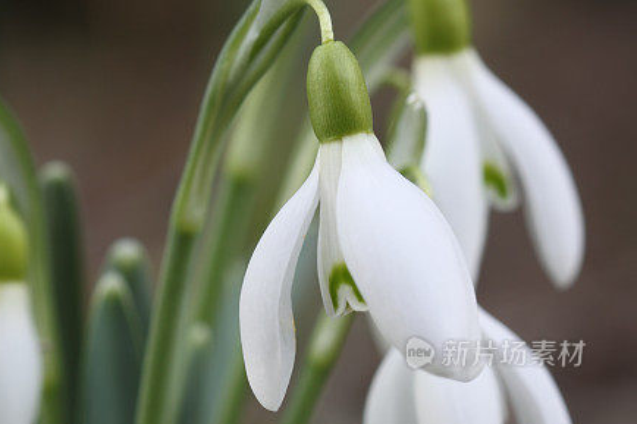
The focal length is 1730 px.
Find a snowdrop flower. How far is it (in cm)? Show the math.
Position in the image: (352, 242)
Edge pixels: (279, 404), (341, 43)
Size in pixels = sqrt((341 - 279)^2 + (404 - 43)^2) = 366 px
Real size: about 3.9 cm
Depth = focal length * real size / size in pixels = 1730 * 3.9 / 366 = 18.4 cm
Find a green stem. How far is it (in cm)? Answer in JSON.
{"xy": [179, 288], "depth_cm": 20.8}
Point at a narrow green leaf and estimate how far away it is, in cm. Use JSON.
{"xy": [28, 201], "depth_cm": 23.5}
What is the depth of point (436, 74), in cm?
21.8
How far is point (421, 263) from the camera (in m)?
0.178
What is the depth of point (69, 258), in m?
0.248
